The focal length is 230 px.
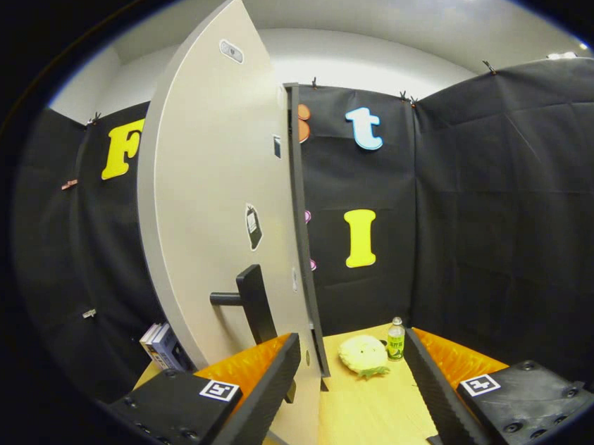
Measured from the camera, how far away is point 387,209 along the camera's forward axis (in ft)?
3.155

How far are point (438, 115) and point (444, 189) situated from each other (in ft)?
1.378

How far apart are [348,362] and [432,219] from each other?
2.571ft

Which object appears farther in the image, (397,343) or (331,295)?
(331,295)

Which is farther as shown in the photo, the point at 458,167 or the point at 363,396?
the point at 458,167

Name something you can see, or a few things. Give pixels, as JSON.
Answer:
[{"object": "shoe cabinet door", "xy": [213, 207]}, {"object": "dark handle", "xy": [248, 298]}]

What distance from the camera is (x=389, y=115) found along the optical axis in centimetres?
95.5

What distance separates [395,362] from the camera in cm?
58.9

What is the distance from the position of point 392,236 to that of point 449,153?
508 millimetres

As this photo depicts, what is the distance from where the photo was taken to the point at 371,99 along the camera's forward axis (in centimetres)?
94.5

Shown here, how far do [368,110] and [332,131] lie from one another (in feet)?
0.769

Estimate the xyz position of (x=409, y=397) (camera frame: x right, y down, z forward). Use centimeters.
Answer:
(28.0, 57.0, 40.8)

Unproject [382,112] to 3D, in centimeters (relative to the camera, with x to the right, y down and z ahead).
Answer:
(38.1, -62.8, 95.2)

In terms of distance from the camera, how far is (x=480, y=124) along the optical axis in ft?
1.991

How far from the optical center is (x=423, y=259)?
0.937 m

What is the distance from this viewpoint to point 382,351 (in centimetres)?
56.8

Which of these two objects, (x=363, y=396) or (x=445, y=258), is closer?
(x=363, y=396)

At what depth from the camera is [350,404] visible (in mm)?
440
